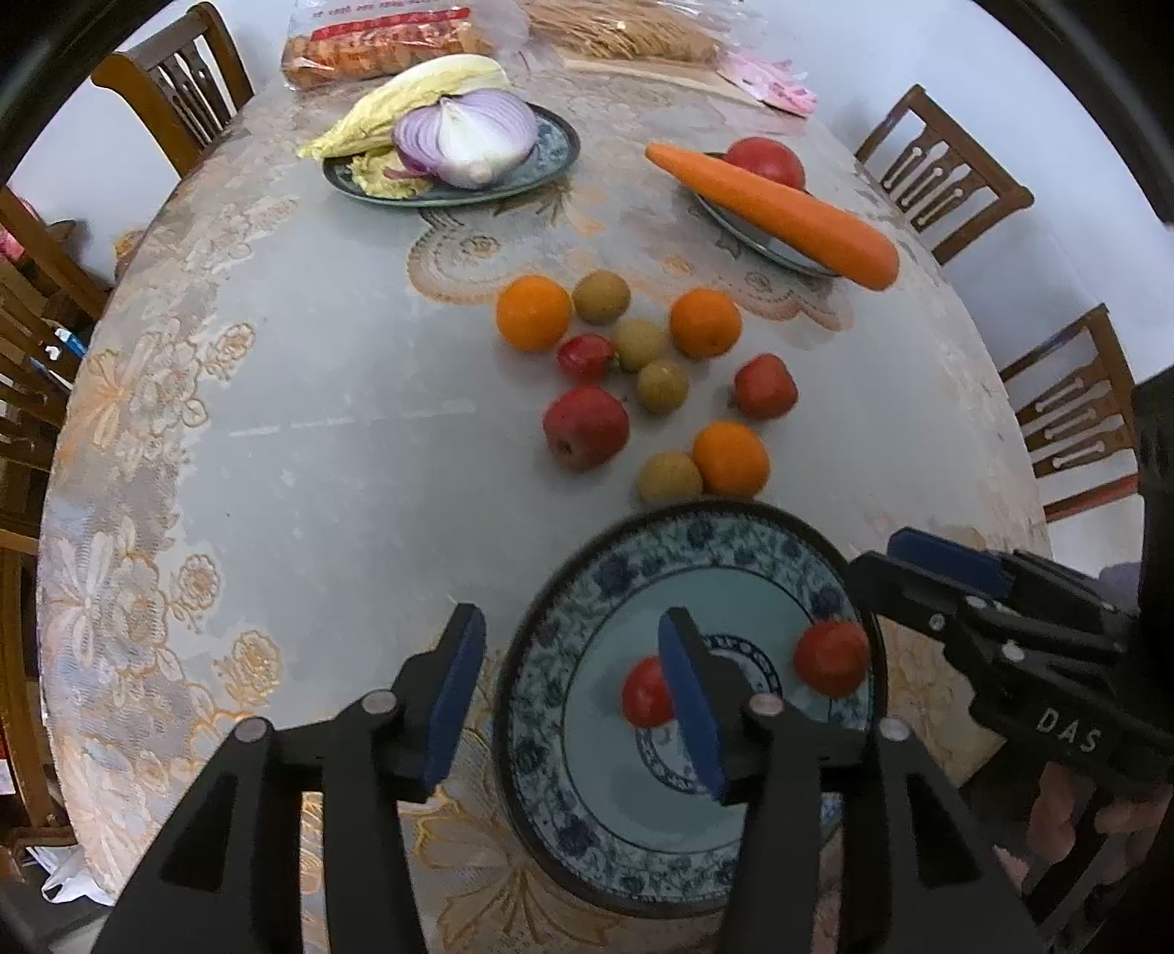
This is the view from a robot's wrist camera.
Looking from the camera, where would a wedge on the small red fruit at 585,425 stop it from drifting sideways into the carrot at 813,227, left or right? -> Right.
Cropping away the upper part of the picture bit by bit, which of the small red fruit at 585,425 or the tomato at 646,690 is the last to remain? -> The tomato.
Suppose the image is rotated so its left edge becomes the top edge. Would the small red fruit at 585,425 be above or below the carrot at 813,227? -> Above.
